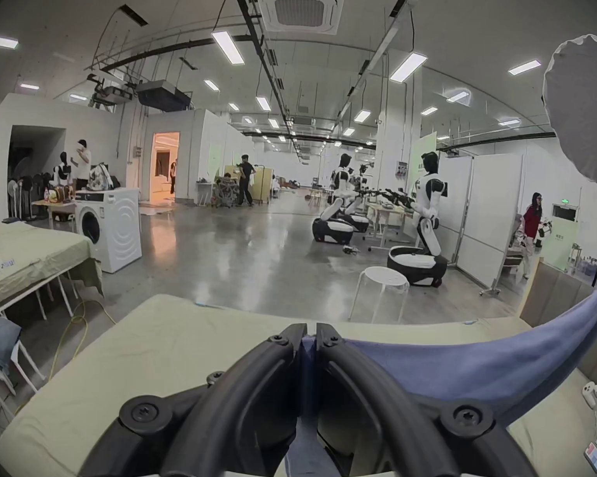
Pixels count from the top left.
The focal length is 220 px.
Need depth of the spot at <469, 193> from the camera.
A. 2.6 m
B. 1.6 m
A.
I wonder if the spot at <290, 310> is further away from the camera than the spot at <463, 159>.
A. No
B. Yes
A.
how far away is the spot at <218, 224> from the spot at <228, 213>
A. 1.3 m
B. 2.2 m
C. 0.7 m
A.
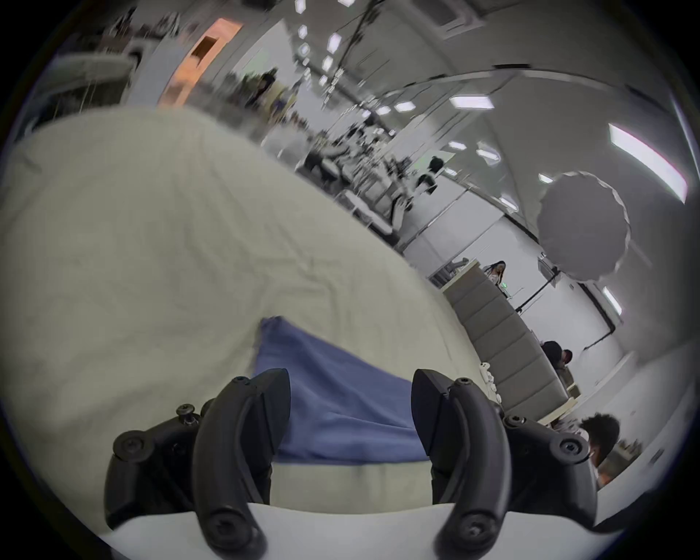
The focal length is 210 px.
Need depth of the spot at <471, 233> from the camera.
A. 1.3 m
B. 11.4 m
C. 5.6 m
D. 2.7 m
D.
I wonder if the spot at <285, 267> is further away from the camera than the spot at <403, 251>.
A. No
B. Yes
A.
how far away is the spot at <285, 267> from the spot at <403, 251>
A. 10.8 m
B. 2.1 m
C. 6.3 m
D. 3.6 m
D.
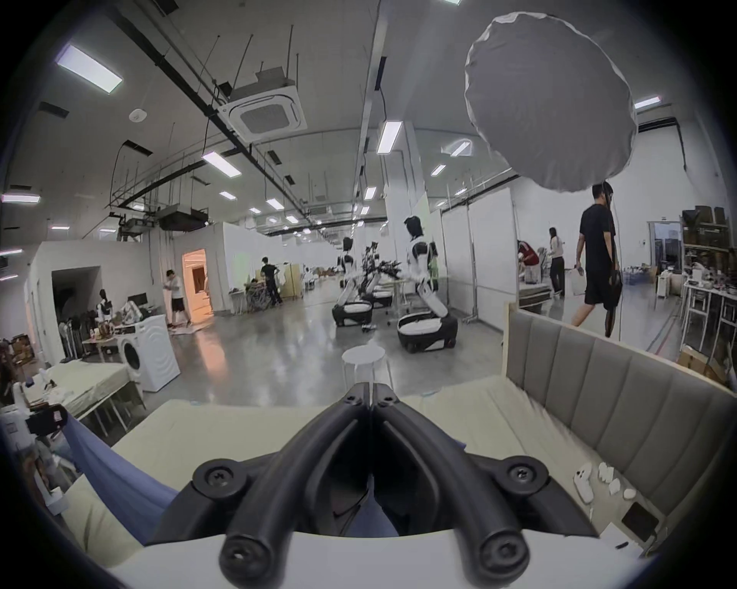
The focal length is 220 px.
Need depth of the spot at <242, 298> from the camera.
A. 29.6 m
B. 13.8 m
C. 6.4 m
C.
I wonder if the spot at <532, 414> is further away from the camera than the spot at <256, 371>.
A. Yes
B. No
B.
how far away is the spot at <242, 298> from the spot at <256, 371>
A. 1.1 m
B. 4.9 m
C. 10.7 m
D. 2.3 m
B.
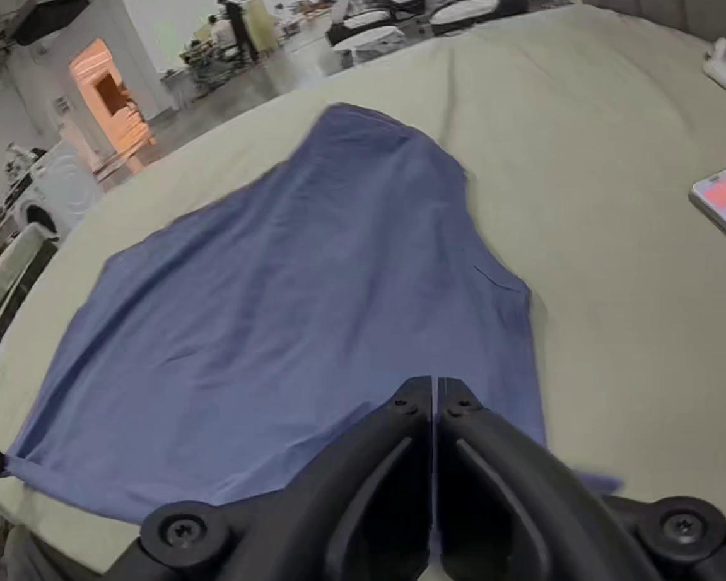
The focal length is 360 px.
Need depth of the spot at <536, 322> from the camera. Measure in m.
0.2 m
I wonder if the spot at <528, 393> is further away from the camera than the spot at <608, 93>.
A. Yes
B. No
B.
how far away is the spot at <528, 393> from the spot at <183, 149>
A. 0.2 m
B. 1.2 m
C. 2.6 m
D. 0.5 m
B.
